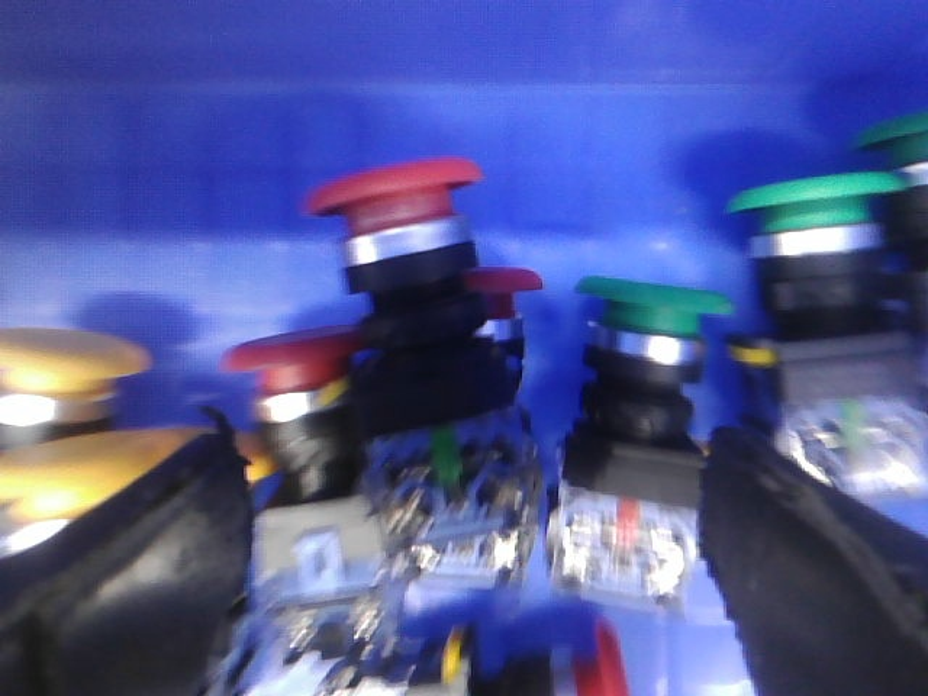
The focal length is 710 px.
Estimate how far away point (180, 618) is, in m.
0.085
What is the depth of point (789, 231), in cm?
17.0
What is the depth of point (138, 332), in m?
0.195
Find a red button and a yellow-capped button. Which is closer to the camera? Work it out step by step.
Red button: pixel (400, 195), depth ≈ 13.8 cm
Yellow-capped button: pixel (44, 361), depth ≈ 15.9 cm
Comparison: 13.8 < 15.9
Answer: red button
